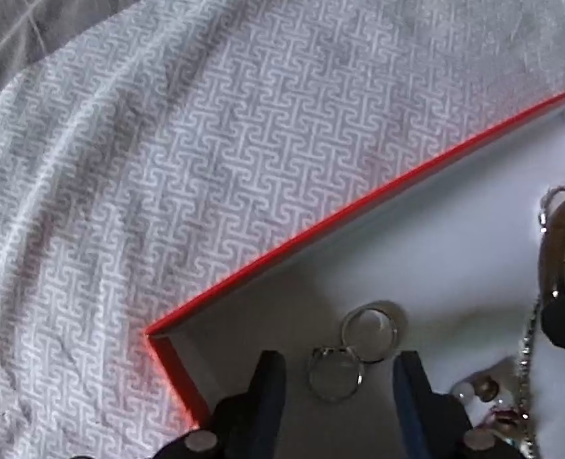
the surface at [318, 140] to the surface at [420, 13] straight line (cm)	8.6
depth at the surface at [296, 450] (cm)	12.7
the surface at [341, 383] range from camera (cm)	13.4
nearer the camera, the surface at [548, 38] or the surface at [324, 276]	surface at [324, 276]
